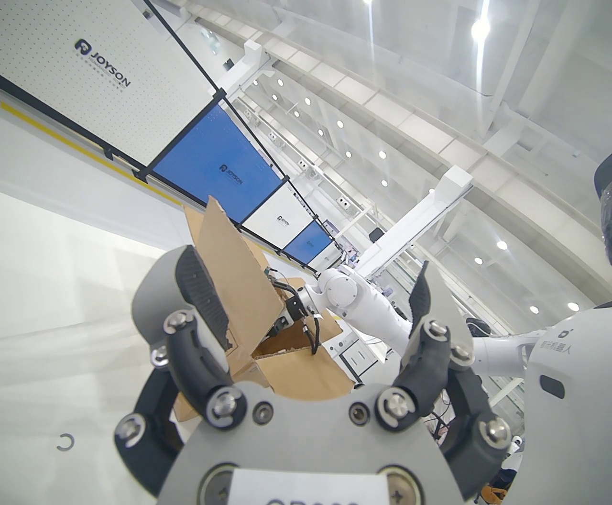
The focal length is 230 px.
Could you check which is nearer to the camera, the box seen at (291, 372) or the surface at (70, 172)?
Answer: The box seen at (291, 372)
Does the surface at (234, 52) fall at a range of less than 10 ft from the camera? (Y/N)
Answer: N
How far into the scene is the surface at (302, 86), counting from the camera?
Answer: Roughly 22.1 ft
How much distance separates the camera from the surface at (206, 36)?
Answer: Roughly 20.2 ft
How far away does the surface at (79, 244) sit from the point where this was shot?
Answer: Roughly 1.3 ft
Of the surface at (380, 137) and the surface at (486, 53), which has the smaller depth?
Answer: The surface at (486, 53)
